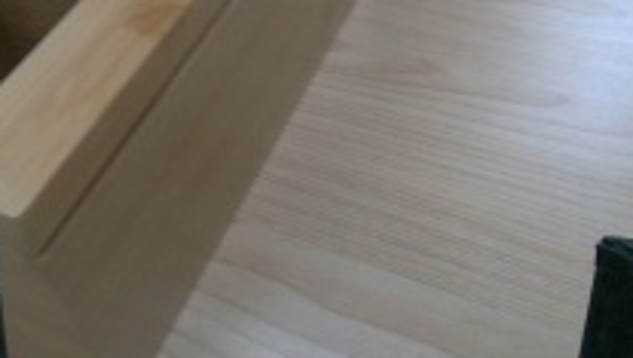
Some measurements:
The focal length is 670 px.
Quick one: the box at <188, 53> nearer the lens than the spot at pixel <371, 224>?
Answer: yes
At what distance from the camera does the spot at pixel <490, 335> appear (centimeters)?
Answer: 19.2 centimeters
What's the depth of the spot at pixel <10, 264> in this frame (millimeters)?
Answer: 129 millimeters
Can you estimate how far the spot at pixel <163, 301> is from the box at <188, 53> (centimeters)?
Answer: 6.9 centimeters
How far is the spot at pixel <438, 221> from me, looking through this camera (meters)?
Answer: 0.217 meters
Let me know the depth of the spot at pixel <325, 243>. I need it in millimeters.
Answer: 211 millimeters
